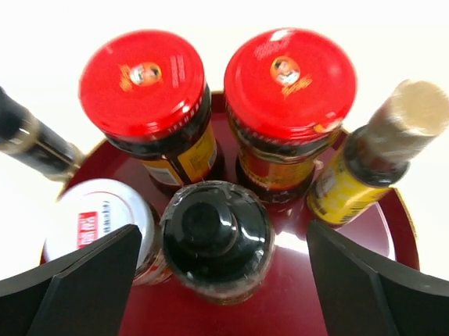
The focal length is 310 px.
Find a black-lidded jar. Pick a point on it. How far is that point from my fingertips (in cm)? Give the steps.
Where the fingertips would meet: pixel (222, 230), depth ≈ 14.9 cm
Black-lidded jar: pixel (218, 234), depth ≈ 12.0 cm
Forward = object depth - fingertip depth = 12.0 - 14.9 = -2.9 cm
Right of the fingertips ≈ -0.1 cm
Down from the fingertips ≈ -0.2 cm
Distance = √(forward² + right² + down²) = √((-2.9)² + (-0.1)² + (-0.2)²) = 2.9 cm
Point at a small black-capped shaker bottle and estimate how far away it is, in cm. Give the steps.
Pixel: (11, 129)
Edge pixels: (6, 153), (35, 117)
Apparent size = √((35 - 6)² + (153 - 117)²) = 46 px
Physical size ≈ 3.4 cm
Depth = focal length × physical size / apparent size = 310 × 3.4 / 46 = 22.9 cm
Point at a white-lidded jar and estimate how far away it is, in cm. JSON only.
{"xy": [98, 206], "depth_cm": 17.7}
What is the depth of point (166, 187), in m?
0.244
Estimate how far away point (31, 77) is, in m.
0.330
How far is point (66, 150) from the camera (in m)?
0.270
